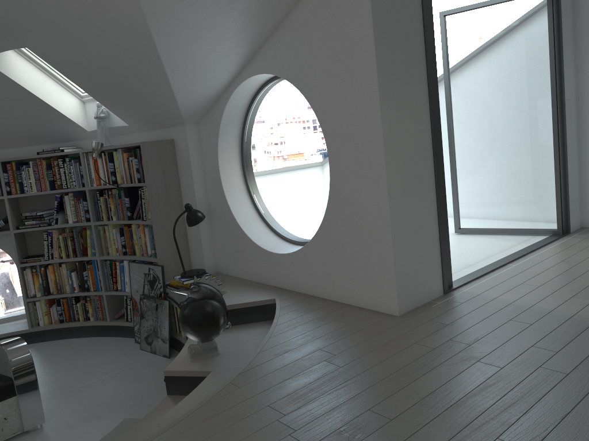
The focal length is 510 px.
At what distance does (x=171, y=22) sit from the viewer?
3.26 meters

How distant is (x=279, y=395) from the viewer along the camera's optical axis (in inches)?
98.0

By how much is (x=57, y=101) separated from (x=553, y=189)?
80.0ft

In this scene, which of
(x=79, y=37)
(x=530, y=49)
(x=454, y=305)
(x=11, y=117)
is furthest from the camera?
(x=530, y=49)

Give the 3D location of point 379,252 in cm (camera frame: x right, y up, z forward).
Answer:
(56, -31, 339)

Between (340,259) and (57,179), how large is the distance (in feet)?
11.3

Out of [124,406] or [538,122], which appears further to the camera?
[538,122]

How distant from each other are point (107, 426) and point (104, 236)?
2.29m

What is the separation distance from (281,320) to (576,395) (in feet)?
6.13

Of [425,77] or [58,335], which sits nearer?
[425,77]

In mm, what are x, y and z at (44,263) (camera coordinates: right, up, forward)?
(-2728, -641, 5564)

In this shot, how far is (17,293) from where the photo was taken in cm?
2775

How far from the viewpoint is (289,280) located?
166 inches

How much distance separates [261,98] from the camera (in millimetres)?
20451

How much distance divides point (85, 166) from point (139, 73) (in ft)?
5.91

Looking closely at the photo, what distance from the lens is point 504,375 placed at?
8.03ft

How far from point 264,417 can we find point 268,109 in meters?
30.8

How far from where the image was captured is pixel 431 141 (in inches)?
139

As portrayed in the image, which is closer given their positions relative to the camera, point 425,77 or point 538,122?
point 425,77

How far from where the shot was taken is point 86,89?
4710 mm

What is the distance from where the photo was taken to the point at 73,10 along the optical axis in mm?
3341

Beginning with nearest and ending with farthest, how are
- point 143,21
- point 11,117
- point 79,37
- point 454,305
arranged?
point 143,21 → point 454,305 → point 79,37 → point 11,117

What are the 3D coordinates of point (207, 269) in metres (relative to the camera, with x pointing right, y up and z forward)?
(-0.85, -0.63, 5.00)
